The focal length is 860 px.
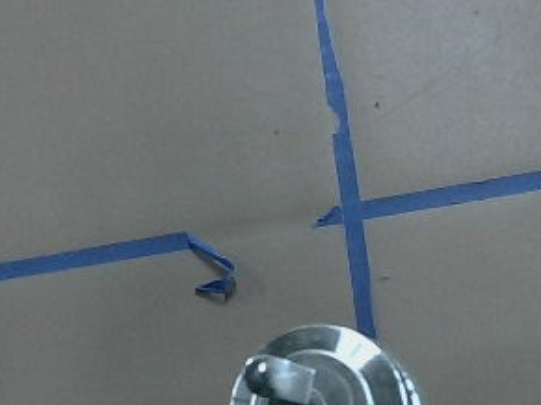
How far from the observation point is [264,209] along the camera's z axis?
45.0cm

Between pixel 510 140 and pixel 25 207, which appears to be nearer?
pixel 510 140

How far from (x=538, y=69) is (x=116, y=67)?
231mm

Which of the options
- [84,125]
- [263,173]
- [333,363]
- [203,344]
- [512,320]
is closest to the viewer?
[333,363]

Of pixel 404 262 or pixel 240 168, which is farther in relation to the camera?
pixel 240 168

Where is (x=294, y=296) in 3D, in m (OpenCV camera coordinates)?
(0.012, 0.047, 0.428)

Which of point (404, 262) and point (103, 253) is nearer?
point (404, 262)

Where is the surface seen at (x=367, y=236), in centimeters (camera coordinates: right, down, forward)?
(4.9, 1.7, 43.2)

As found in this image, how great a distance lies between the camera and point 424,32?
0.469m

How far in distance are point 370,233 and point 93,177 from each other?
15.4cm

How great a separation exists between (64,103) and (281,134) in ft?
0.415

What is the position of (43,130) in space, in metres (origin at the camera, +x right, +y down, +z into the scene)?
(-0.124, -0.039, 0.494)

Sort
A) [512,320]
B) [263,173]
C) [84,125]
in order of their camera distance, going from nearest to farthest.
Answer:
[512,320], [263,173], [84,125]

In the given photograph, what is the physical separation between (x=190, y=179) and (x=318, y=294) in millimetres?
96

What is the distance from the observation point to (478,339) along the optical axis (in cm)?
40.1

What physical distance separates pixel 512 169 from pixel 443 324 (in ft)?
0.286

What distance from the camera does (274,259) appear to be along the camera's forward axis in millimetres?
438

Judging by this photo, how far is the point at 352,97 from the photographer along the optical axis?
463 mm

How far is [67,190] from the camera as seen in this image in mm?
477

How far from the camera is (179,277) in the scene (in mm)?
445

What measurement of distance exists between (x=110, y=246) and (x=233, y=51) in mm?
127

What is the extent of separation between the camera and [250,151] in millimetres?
464

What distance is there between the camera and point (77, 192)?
476mm
